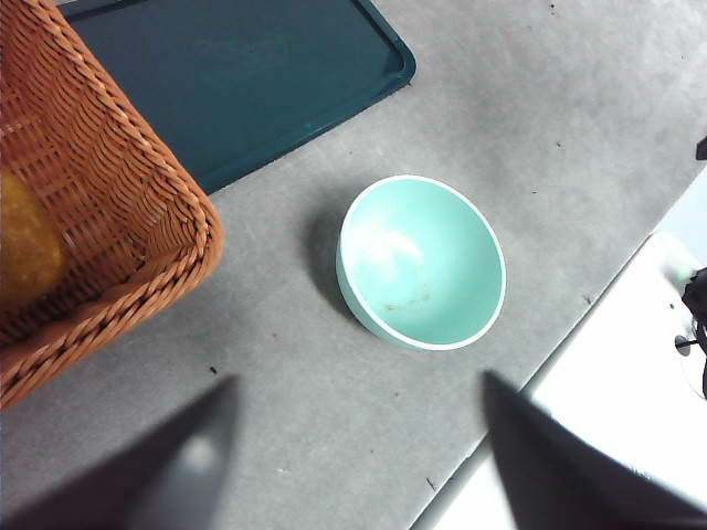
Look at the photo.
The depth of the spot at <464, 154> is 44.8 centimetres.
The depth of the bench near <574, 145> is 50.9 centimetres.
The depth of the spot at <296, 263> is 34.9 centimetres.
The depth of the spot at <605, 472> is 7.7 centimetres.
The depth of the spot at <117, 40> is 35.1 centimetres.
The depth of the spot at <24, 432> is 25.8 centimetres.
